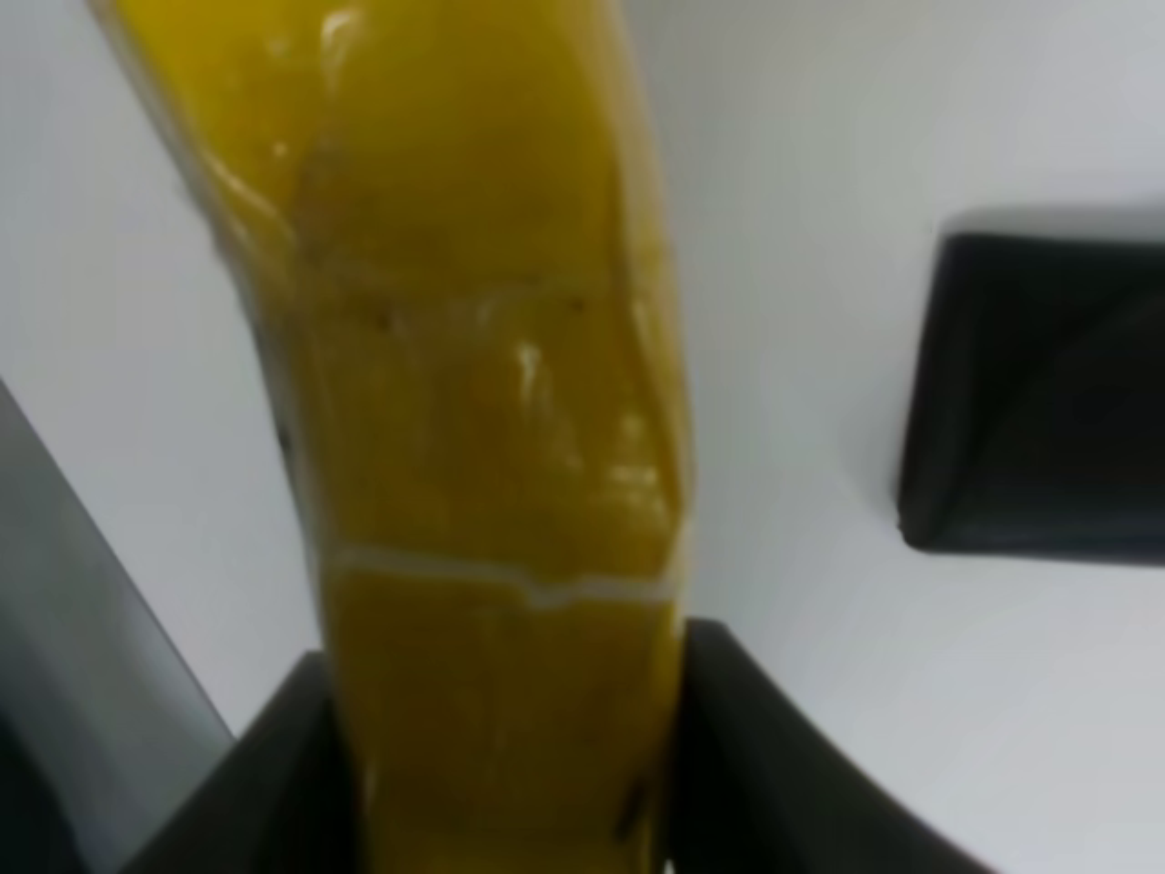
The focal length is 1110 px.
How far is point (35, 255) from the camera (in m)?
0.28
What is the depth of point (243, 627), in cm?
29.8
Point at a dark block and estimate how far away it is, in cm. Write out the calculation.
Location: (1036, 403)
Edges: (1029, 556), (1047, 236)
Size in the image = sqrt((1047 - 1029)^2 + (556 - 236)^2) = 321 px
Actual size ≈ 7.3 cm
Distance = focal length * actual size / size in the image = 1110 * 7.3 / 321 = 25.2 cm
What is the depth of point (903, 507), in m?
0.27
